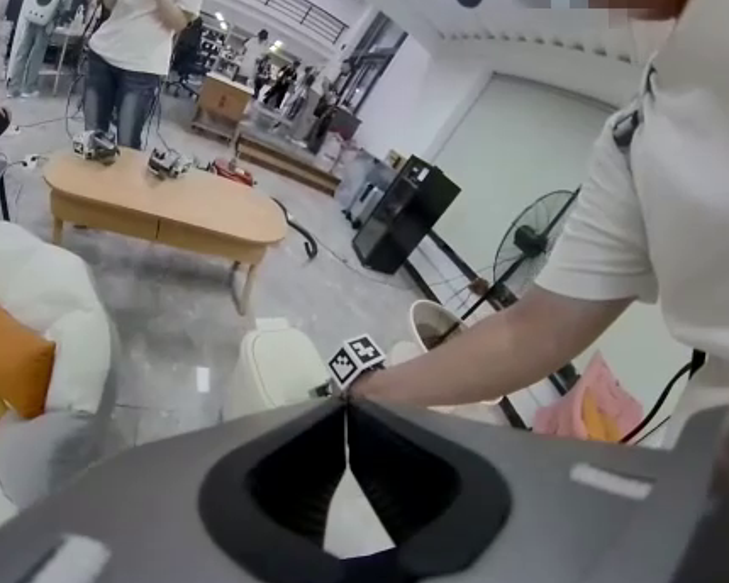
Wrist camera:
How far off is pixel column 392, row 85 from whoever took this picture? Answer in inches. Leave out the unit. 147.2
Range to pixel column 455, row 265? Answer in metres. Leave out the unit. 2.584
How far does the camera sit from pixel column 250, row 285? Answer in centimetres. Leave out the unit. 106.4
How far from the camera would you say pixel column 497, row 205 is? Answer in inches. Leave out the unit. 95.2
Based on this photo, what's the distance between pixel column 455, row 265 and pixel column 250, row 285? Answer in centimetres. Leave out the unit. 210.9
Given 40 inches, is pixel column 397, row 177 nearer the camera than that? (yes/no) no
